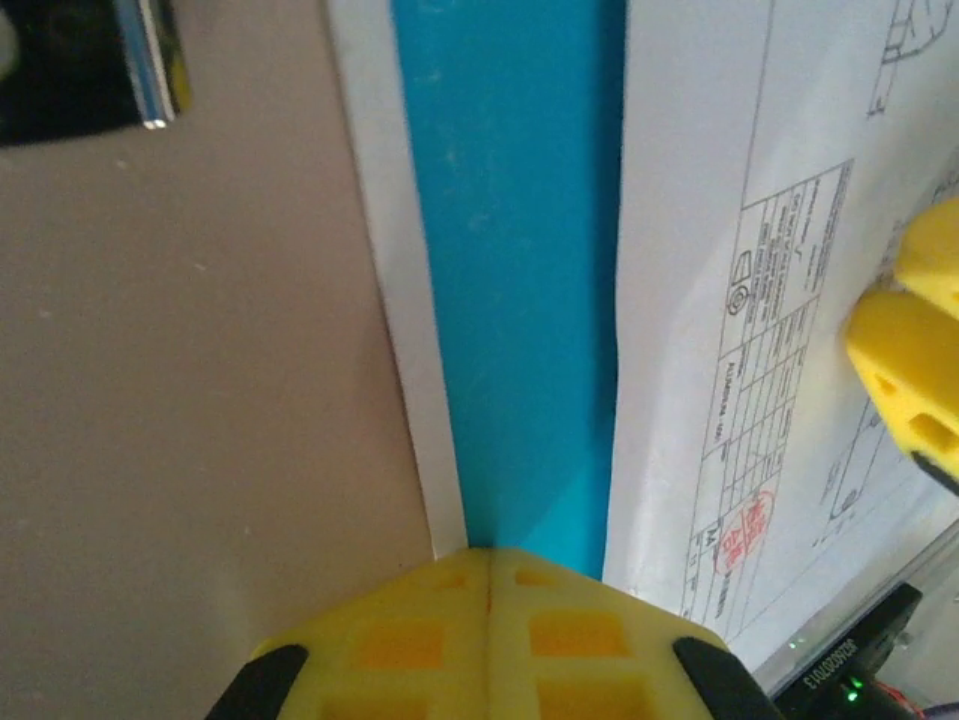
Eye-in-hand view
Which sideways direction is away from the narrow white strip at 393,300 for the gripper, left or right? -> Right.
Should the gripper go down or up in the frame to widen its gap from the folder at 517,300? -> Down.
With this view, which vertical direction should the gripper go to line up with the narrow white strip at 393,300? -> Up.
